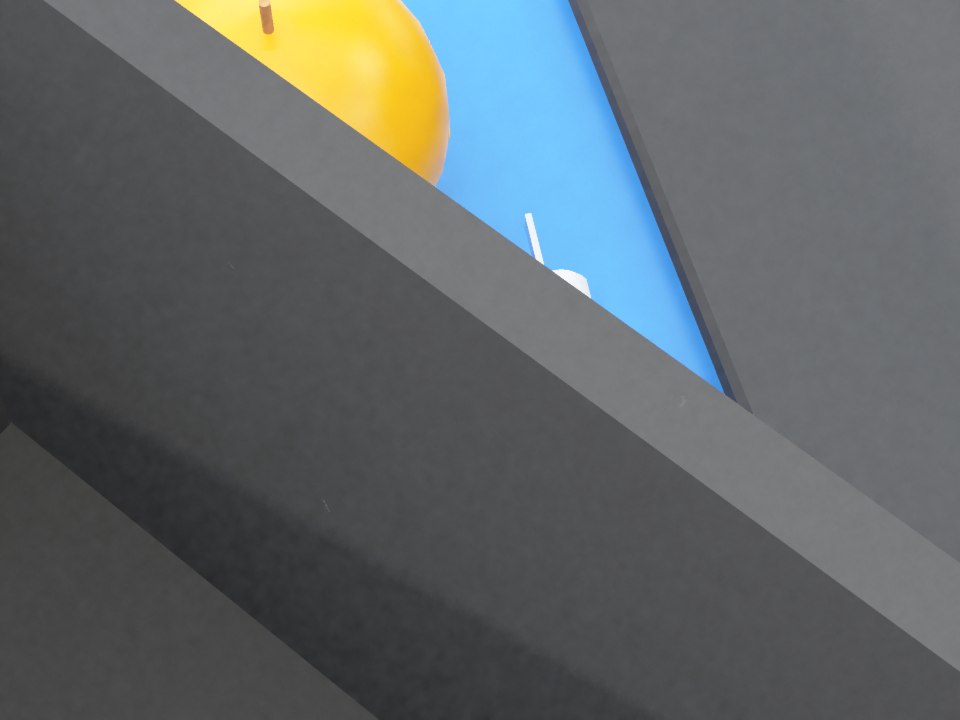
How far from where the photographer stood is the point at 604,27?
0.620 m

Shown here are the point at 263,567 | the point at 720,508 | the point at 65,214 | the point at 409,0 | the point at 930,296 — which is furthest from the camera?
the point at 409,0

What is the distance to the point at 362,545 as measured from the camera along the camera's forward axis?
461mm

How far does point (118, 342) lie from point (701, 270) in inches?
6.53

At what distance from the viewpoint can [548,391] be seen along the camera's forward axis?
34.7 centimetres

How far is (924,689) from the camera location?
333 mm

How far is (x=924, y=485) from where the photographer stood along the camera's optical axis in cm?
56.2

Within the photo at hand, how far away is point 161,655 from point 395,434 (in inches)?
6.67

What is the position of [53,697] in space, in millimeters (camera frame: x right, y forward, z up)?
(-93, 550, -73)

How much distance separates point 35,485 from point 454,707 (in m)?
0.129

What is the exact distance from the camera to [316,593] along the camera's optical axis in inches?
19.96

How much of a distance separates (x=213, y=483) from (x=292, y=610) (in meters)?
0.043

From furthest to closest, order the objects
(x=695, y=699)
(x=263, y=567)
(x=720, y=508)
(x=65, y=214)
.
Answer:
(x=263, y=567) > (x=65, y=214) > (x=695, y=699) > (x=720, y=508)

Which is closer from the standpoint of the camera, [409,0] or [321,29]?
[321,29]

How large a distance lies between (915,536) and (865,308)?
0.845 ft

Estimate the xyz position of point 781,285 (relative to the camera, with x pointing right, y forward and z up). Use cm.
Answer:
(7.0, 58.6, 1.7)

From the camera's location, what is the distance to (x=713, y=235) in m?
0.592

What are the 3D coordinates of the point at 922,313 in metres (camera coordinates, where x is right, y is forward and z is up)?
(0.102, 0.582, 0.011)

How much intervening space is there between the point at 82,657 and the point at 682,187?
177mm

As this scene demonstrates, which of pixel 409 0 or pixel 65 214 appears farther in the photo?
pixel 409 0

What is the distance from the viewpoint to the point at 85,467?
0.564 meters

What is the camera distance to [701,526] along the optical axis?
345 millimetres

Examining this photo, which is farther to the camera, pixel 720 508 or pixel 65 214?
pixel 65 214
